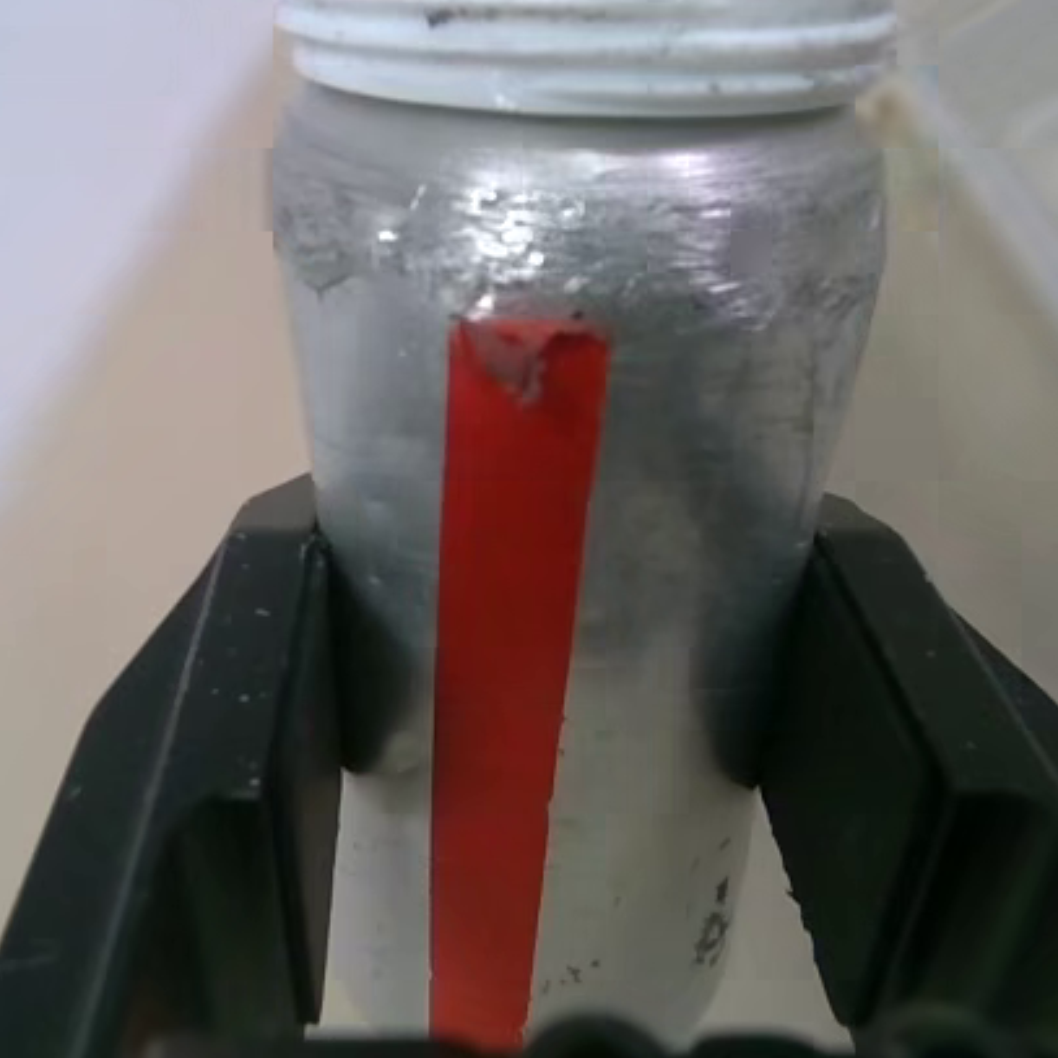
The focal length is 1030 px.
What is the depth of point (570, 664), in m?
0.07
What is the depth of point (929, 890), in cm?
6.3
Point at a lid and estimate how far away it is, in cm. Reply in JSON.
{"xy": [632, 22], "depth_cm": 5.6}
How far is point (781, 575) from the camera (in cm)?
7.3
